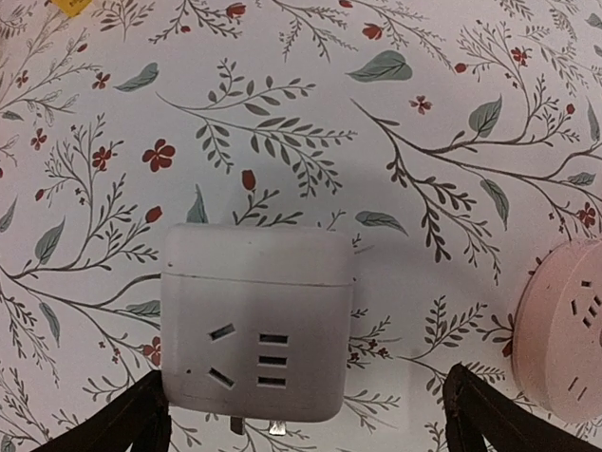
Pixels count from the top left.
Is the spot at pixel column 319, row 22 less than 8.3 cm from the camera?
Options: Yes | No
No

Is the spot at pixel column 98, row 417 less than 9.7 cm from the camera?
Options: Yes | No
Yes

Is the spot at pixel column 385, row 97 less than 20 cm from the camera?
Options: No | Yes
Yes

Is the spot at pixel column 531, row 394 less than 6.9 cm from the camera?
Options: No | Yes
No

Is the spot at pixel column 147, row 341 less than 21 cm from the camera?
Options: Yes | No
Yes

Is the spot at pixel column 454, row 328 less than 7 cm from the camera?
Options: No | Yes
No

